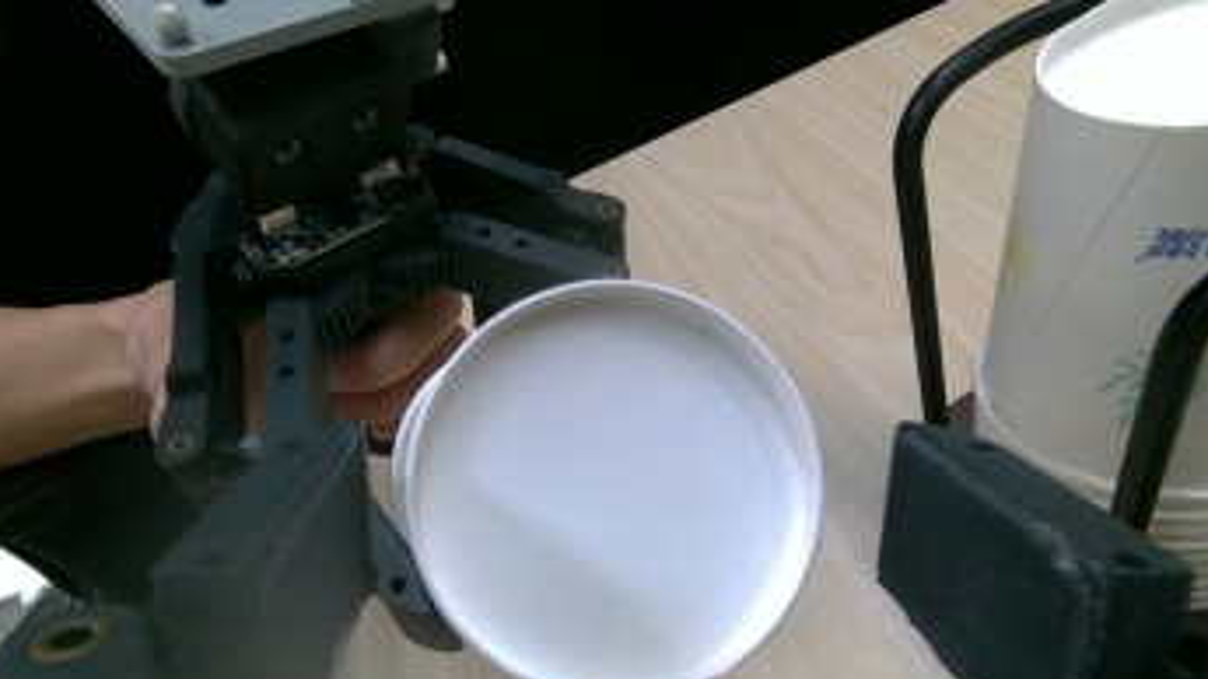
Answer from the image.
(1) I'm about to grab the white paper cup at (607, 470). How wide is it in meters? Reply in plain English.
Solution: The width of the white paper cup at (607, 470) is 0.053 m.
